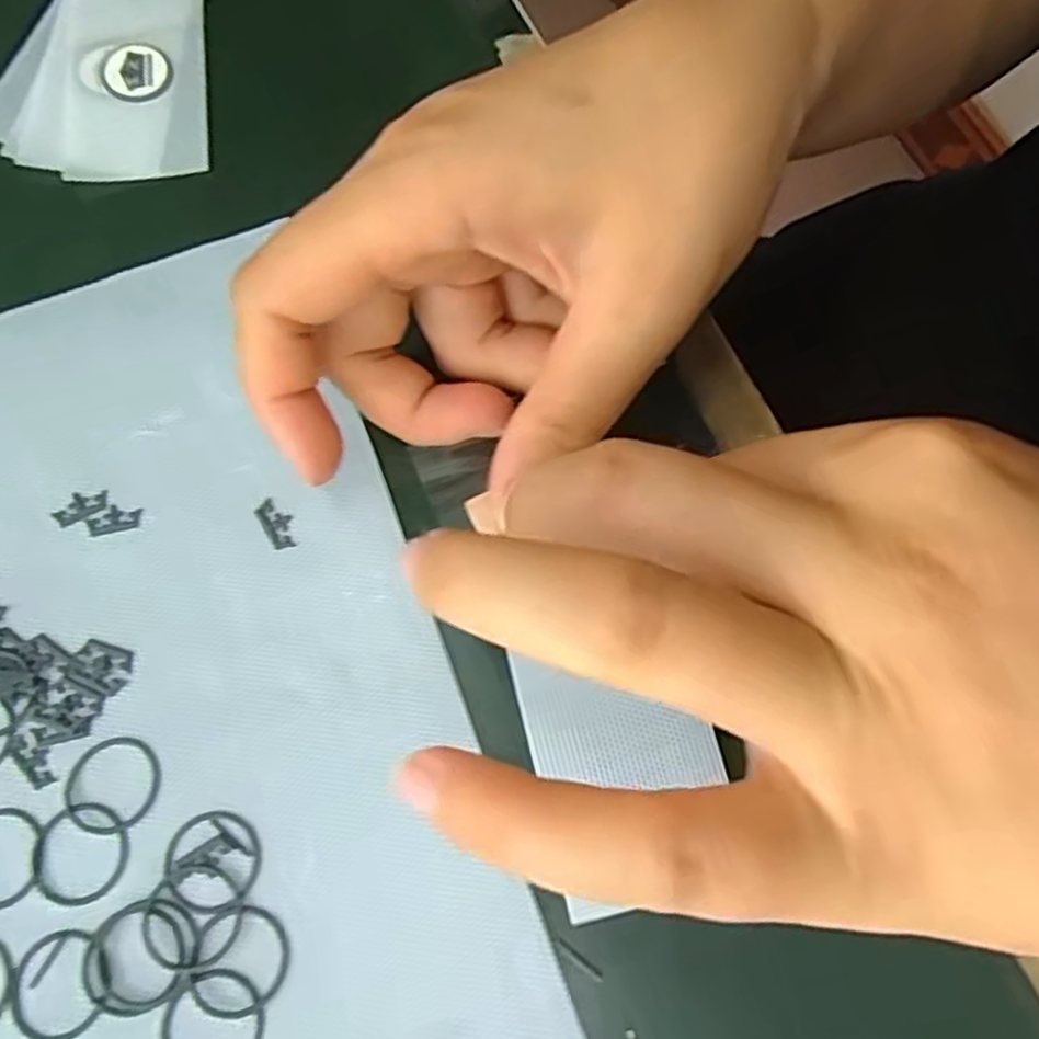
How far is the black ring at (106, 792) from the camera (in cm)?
18.0
